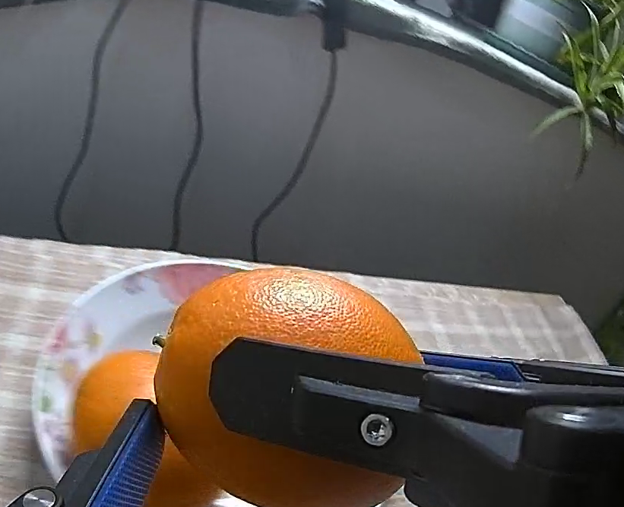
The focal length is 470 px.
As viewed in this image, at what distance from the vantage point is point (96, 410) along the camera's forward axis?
0.14 m

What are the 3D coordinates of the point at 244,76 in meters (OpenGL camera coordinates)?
(-0.057, 0.154, -0.381)

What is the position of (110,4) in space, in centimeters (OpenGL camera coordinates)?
(-16.0, 20.5, -31.5)

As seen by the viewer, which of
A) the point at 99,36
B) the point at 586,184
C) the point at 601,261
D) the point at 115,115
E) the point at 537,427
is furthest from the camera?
the point at 601,261

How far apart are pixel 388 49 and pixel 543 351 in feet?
1.00

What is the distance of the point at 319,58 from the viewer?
0.38 meters

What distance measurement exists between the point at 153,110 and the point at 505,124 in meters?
0.35

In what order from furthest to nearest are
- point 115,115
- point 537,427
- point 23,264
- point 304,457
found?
point 115,115 > point 23,264 > point 304,457 > point 537,427

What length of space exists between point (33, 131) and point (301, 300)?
38.0 centimetres

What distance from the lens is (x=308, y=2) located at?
1.138 ft

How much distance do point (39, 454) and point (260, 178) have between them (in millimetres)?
326

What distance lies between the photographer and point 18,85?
13.22 inches

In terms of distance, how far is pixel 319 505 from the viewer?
98 mm

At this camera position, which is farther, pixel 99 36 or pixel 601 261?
pixel 601 261

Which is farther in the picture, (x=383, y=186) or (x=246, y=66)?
(x=383, y=186)

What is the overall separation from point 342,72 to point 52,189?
11.68 inches

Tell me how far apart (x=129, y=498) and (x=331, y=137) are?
0.39 metres

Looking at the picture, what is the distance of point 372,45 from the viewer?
0.38 metres

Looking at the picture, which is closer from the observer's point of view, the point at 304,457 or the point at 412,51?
the point at 304,457

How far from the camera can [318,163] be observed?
1.479 ft

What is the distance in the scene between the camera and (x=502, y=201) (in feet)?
1.73

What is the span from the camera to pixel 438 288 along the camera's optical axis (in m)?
0.40

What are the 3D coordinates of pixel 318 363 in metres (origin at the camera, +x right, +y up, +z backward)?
(0.001, -0.019, -0.079)
